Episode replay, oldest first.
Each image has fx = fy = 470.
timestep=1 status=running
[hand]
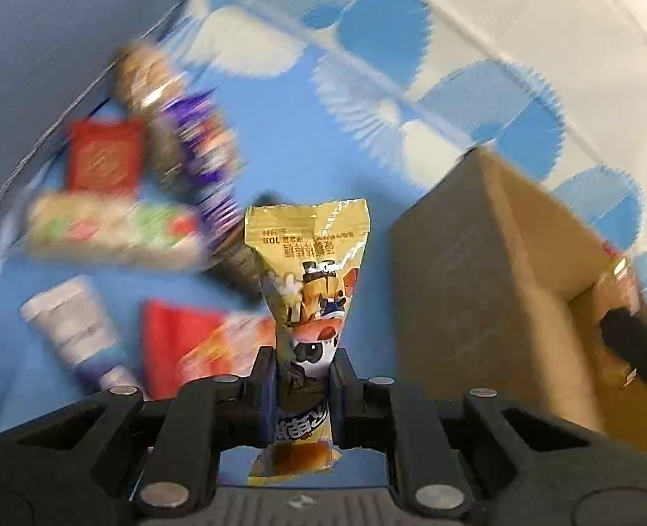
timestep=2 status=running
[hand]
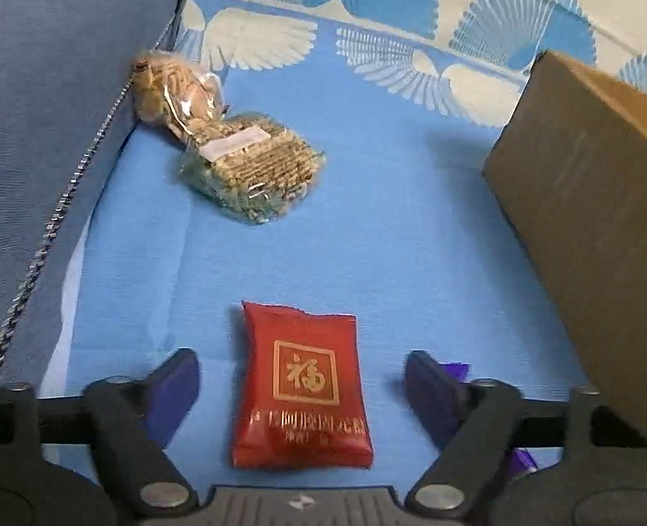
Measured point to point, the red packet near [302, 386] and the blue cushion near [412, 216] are 7 inches apart.
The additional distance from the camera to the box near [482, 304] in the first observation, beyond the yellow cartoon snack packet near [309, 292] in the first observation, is 6 inches.
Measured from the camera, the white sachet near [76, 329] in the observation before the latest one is 9 inches away.
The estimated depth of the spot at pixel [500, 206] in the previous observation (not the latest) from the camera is 13 inches.
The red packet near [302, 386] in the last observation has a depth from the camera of 7 inches.
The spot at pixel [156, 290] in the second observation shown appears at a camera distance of 9 inches.
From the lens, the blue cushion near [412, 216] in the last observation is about 13 inches away.
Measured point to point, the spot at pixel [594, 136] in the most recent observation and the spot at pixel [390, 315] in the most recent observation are 7 inches apart.
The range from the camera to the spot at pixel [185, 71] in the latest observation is 12 inches.
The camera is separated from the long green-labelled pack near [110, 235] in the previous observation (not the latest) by 10 inches.
